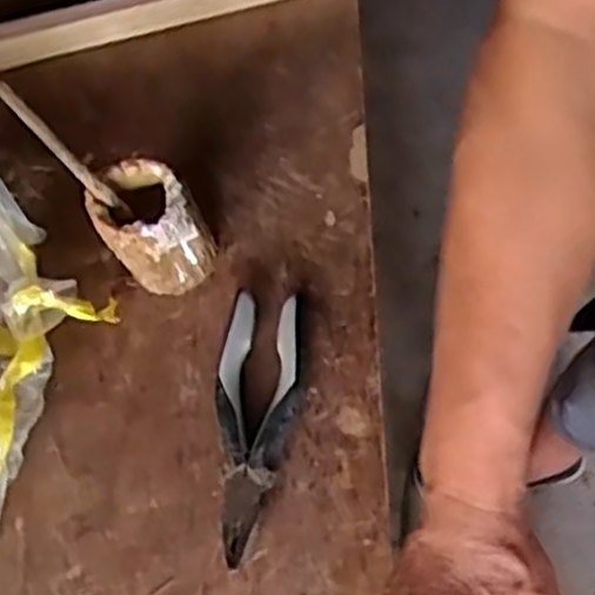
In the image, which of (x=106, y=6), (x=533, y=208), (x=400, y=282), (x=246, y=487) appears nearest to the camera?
(x=533, y=208)

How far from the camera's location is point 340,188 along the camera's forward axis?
672 millimetres

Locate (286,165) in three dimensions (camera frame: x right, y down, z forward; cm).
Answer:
(-0.7, -10.5, 68.4)

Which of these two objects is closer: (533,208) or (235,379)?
(533,208)

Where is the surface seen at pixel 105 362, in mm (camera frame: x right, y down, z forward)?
(-142, 50, 654)

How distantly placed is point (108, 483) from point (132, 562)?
2.34 inches

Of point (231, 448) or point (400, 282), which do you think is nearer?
point (231, 448)

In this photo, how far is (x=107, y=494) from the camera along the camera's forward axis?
0.601 meters

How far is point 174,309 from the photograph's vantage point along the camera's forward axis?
2.138 ft

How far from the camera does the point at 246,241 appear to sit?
66.8 centimetres

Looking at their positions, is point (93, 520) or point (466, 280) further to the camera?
point (93, 520)

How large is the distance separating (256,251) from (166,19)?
22.2 cm

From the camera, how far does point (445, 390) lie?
15.88 inches

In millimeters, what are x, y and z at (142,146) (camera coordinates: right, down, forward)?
(-123, -121, 713)

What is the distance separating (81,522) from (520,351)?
1.144ft

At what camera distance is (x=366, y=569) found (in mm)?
548

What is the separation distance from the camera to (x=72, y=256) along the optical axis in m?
0.681

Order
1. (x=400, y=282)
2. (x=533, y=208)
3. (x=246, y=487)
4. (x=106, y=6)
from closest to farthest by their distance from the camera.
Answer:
1. (x=533, y=208)
2. (x=246, y=487)
3. (x=106, y=6)
4. (x=400, y=282)

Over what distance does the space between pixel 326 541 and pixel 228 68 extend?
0.402 m

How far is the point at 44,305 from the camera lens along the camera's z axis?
60.1 cm

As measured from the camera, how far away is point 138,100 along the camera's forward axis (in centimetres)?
72.9

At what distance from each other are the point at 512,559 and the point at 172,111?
0.477 metres

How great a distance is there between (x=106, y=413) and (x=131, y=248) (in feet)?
0.402
